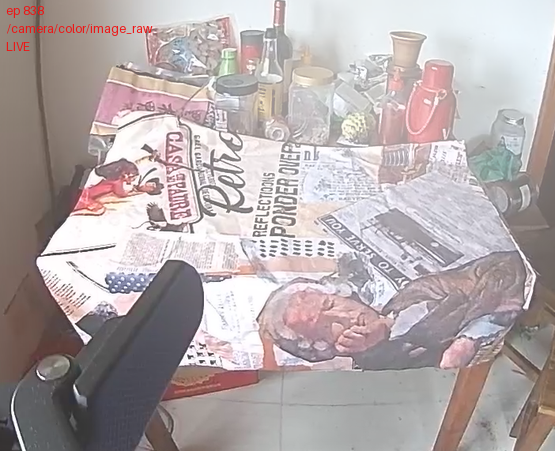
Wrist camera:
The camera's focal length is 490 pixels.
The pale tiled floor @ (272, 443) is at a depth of 1200 mm.
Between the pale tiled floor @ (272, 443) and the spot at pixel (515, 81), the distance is 1208 mm.
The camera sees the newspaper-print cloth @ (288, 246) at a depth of 751 mm.
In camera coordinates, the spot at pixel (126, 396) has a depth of 94 mm.
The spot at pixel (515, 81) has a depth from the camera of 1221 mm.
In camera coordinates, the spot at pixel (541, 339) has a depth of 1402 mm.
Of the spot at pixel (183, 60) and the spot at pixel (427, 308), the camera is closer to the spot at pixel (427, 308).
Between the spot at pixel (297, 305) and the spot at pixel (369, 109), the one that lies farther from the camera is the spot at pixel (369, 109).
